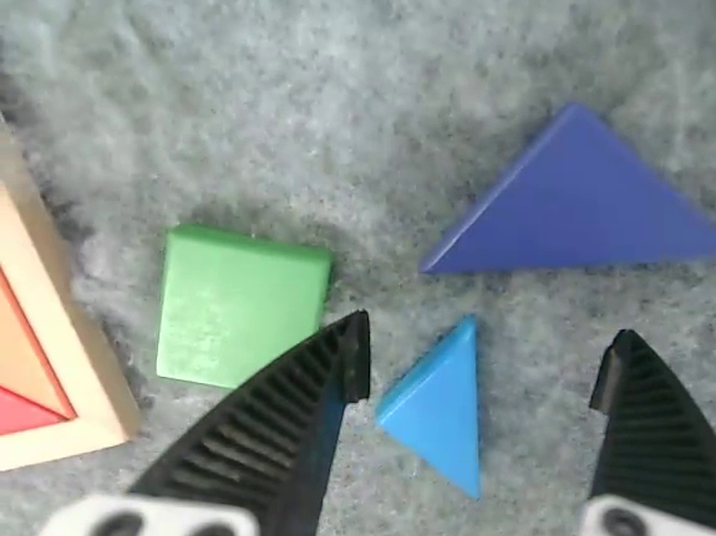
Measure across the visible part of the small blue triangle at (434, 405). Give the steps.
True size ~ 2.5 cm
Edge pixels: (377, 407), (478, 405)
Size in the image = sqrt((478 - 377)**2 + (407 - 405)**2) = 101 px
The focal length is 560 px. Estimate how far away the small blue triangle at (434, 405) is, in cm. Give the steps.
Depth = focal length * true size / size in the image = 560 * 2.5 / 101 = 13.9 cm
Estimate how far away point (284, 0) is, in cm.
11.6
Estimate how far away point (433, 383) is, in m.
0.13
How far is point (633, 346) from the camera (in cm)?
10.9
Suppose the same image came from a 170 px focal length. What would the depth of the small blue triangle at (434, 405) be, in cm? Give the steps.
Depth = focal length * true size / size in the image = 170 * 2.5 / 101 = 4.2 cm
